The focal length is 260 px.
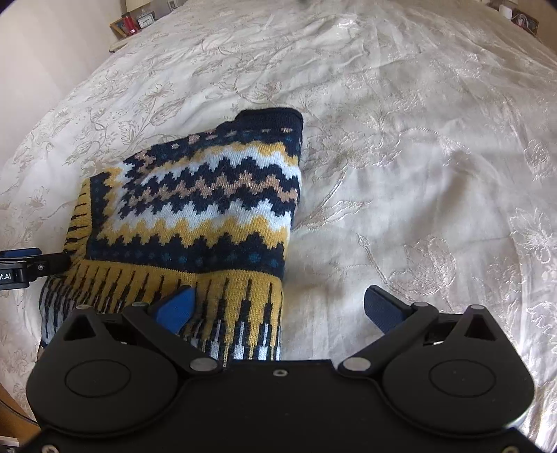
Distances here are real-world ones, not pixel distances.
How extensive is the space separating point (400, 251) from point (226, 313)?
0.407ft

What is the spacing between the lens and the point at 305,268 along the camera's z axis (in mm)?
174

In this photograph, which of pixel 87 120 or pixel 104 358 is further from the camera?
pixel 87 120

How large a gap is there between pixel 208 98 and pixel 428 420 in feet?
1.25

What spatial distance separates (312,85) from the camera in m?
0.29

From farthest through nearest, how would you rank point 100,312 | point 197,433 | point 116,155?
point 116,155 > point 100,312 > point 197,433

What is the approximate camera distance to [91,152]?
0.31 meters

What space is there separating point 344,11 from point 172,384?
810mm

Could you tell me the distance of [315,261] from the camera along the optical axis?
0.17 meters

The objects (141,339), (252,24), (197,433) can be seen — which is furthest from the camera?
(252,24)

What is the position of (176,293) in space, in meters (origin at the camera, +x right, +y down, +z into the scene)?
(-0.051, 0.031, 0.115)

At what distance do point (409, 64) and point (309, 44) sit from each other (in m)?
0.17

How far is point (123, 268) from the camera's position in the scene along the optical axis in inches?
6.00

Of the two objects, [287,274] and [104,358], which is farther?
[287,274]

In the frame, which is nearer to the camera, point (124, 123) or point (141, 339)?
point (141, 339)

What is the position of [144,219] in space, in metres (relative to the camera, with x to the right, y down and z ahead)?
(-0.100, -0.007, 0.172)

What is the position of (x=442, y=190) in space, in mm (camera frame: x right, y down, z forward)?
(139, -33, 189)

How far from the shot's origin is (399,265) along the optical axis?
164mm

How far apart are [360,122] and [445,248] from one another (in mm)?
156

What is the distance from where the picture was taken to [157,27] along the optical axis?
669 mm

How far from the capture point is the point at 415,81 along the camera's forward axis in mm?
270

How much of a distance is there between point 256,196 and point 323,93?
20.0 cm

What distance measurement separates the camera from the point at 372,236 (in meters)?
0.18
